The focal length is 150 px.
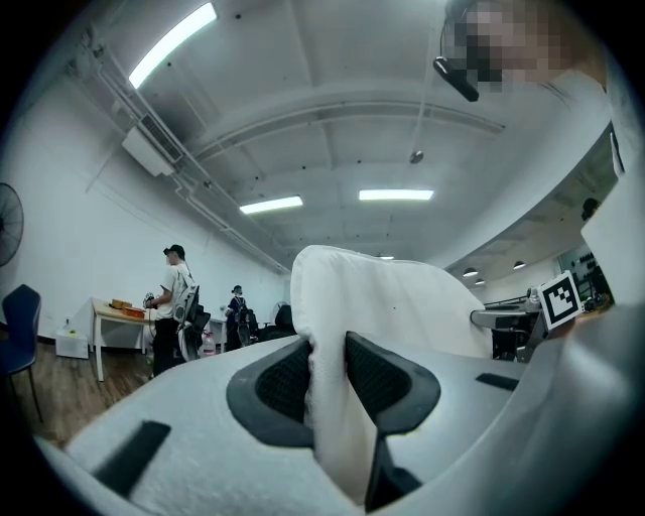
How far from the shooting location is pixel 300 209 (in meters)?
3.833

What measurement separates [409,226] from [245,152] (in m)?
4.644

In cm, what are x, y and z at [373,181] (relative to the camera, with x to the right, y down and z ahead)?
(94.8, -160.5, 291.1)

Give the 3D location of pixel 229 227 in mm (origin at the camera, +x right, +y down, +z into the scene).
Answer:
(-2132, -687, 2940)

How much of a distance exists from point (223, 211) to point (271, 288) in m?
3.214

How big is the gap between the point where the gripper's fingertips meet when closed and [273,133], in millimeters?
2599

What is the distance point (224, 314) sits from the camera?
3170mm

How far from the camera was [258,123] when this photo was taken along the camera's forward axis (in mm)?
1511

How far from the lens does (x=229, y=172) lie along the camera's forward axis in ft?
8.419

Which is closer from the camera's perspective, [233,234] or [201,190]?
[201,190]

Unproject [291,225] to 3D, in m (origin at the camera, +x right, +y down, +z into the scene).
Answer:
(-1.109, -1.041, 4.576)

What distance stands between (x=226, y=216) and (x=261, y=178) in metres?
1.314

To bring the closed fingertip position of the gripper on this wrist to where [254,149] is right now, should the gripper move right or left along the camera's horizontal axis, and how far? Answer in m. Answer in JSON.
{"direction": "left", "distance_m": 1.278}

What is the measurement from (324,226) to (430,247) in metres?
3.448

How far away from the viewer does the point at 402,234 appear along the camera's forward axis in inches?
191.24

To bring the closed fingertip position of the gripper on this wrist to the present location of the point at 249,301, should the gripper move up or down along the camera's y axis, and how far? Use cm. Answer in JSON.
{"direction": "down", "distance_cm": 122.2}

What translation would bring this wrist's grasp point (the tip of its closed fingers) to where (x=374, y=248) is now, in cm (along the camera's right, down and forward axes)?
(171.4, -44.2, 538.6)

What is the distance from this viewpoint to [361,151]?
2.273 meters

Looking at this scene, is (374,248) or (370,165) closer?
(370,165)

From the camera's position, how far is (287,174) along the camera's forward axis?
9.116 feet

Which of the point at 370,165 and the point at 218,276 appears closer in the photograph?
the point at 370,165

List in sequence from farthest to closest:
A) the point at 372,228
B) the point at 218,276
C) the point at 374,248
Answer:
the point at 374,248 → the point at 372,228 → the point at 218,276

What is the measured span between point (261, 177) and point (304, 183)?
0.917 metres

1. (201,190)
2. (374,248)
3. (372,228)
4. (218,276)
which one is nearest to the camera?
(201,190)

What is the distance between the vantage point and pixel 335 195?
3330 millimetres

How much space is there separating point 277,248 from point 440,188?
536.9 cm

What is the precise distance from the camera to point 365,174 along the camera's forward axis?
275.0 cm
